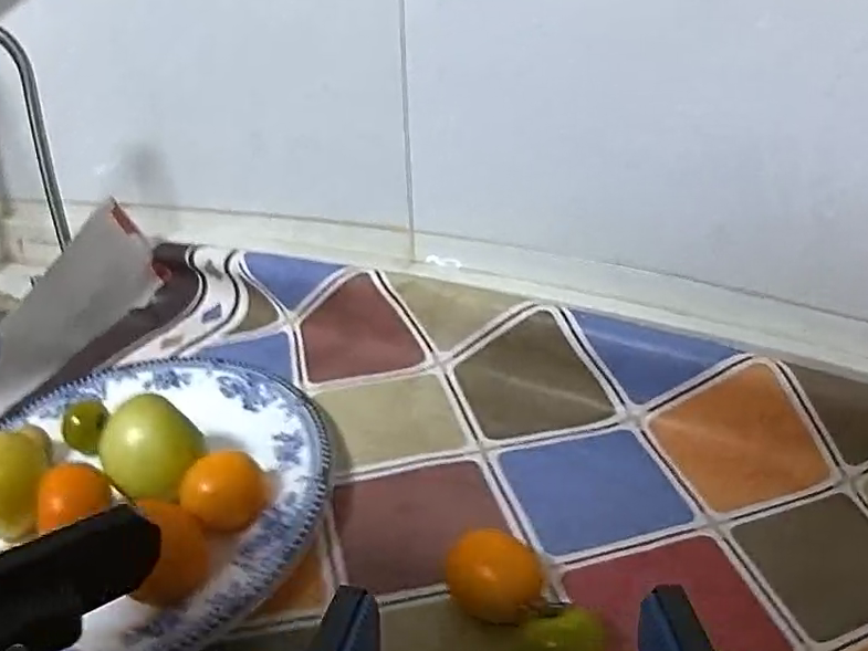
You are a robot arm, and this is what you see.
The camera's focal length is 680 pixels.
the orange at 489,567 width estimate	3.4 cm
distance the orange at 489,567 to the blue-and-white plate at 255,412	16.4 cm
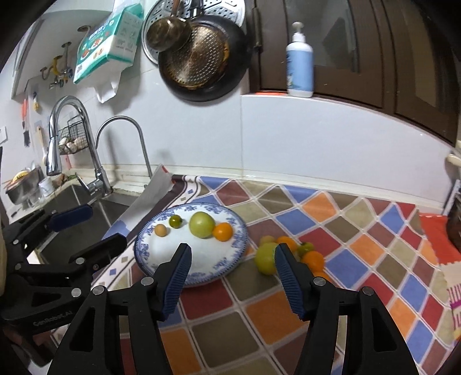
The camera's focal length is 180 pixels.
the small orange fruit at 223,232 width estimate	3.5 cm
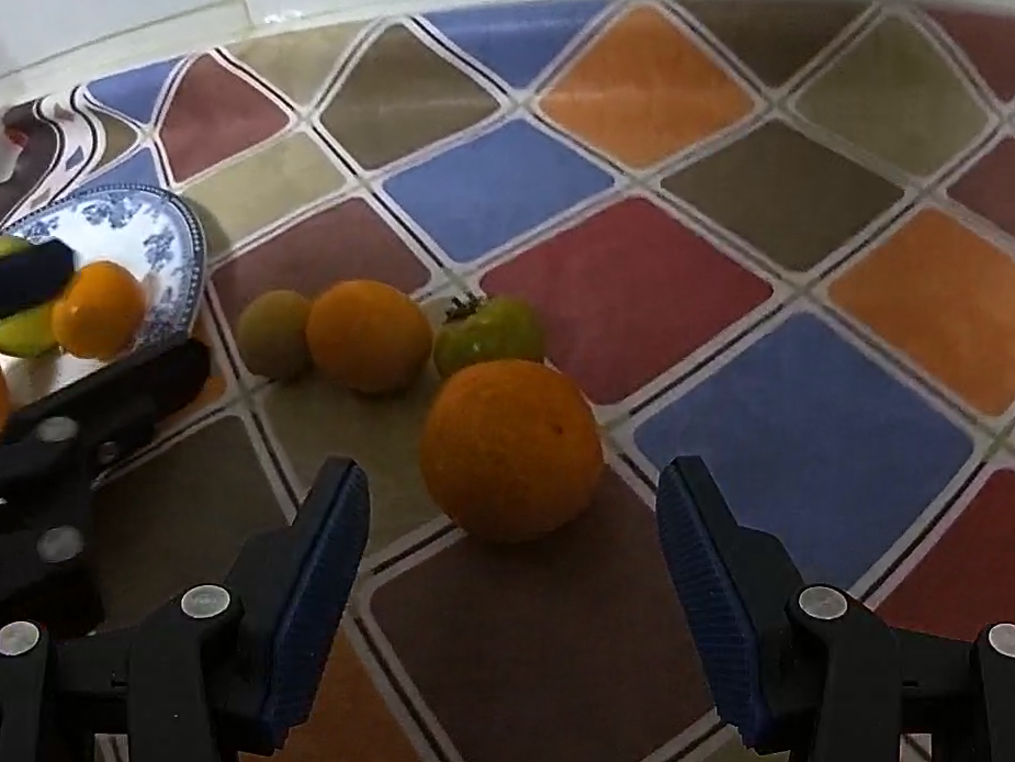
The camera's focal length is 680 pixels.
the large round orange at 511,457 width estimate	3.9 cm
